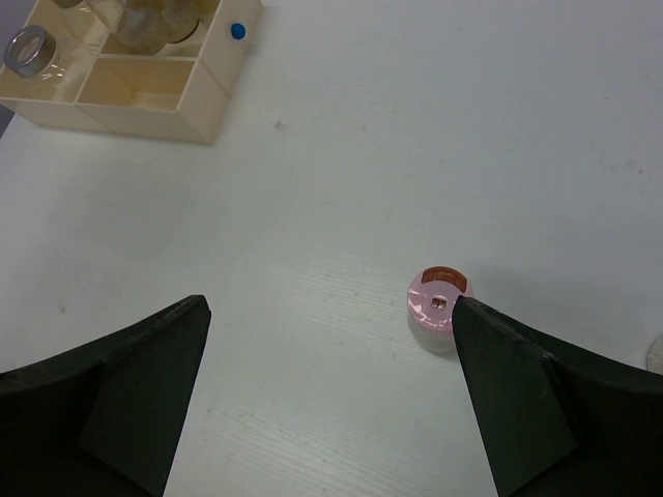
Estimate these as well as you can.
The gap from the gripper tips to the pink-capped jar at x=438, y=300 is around 15.6 cm.
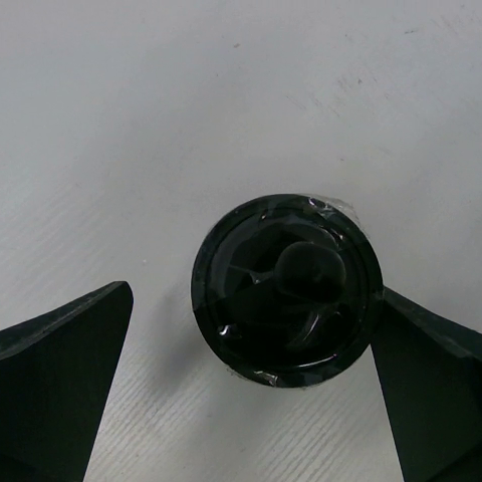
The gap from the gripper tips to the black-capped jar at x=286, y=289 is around 5.8 cm.
